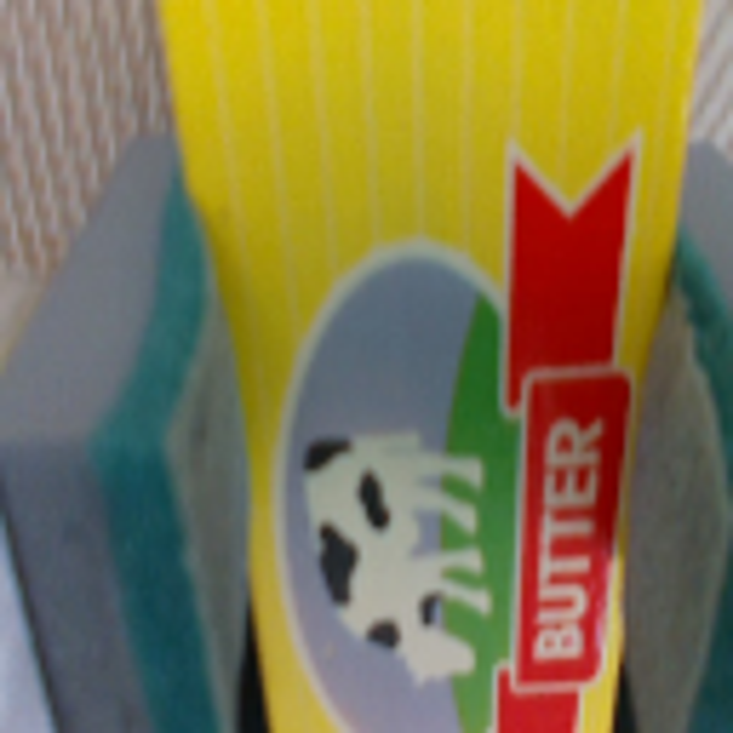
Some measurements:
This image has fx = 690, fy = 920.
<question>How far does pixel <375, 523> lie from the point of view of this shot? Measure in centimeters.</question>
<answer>7.7 centimeters</answer>
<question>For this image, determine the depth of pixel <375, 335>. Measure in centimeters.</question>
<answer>6.8 centimeters</answer>
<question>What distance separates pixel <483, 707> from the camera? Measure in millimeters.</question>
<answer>87 millimeters</answer>
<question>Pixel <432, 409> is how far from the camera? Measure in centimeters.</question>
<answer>7.1 centimeters</answer>
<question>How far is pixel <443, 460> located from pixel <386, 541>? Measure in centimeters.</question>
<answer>1.0 centimeters</answer>
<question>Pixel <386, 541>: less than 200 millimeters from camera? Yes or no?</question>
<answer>Yes</answer>
